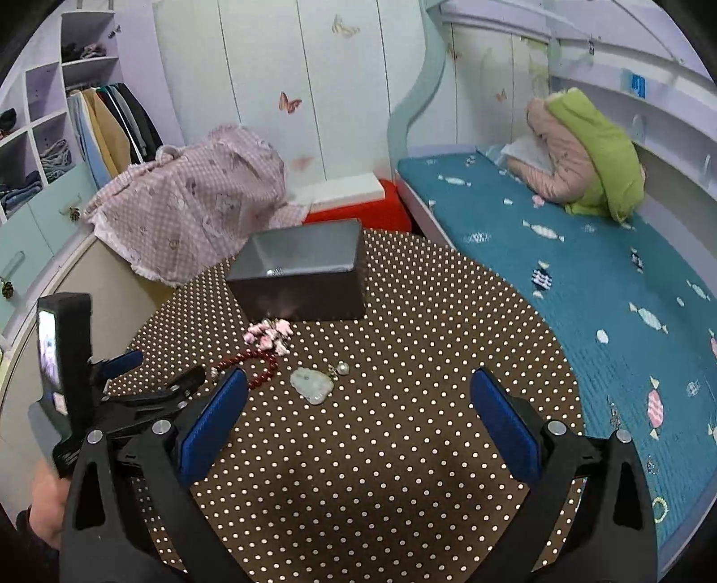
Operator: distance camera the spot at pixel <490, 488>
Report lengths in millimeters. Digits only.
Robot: 148
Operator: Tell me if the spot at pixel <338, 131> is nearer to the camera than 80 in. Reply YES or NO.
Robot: YES
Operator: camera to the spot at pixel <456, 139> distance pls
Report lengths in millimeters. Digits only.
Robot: 1381
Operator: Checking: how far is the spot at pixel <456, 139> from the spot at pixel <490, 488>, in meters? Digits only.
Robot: 1.684
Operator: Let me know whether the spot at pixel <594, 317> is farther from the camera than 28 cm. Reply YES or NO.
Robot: YES
